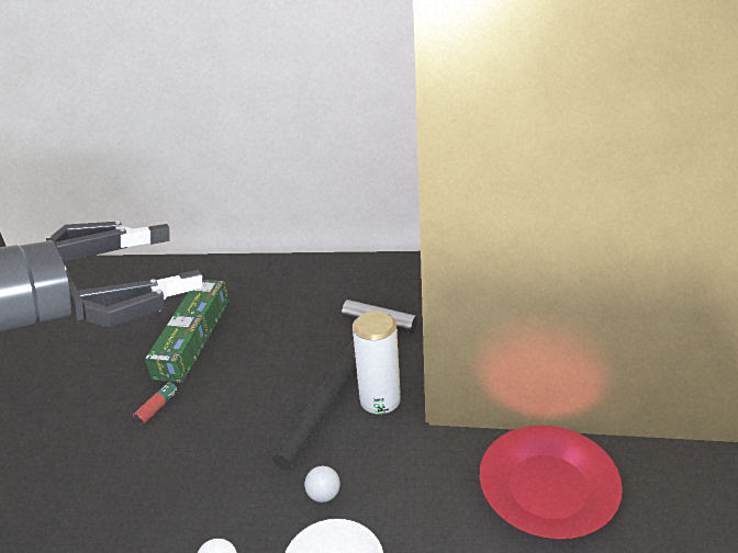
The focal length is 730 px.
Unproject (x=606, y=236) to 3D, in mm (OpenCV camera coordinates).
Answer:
(236, -40, 725)

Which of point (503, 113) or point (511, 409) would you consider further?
point (511, 409)

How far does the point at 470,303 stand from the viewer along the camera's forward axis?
79.9 centimetres

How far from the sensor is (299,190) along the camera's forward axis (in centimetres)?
124.4

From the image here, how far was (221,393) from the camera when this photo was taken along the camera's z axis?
3.257 feet

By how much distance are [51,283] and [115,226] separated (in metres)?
0.12

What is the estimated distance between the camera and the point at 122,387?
3.327 feet

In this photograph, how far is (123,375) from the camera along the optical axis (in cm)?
103.4

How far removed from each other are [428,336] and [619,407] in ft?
0.80

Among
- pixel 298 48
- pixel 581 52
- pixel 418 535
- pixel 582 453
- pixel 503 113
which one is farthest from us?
pixel 298 48

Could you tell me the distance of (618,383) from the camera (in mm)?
839

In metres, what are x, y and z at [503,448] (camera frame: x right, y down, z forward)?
(0.159, 0.203, 0.866)

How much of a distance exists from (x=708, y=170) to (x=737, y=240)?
87 mm

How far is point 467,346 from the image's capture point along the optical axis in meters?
0.84

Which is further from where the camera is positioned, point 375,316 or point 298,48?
point 298,48

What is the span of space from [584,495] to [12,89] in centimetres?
103.5

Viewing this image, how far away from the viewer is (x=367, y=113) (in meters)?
1.15
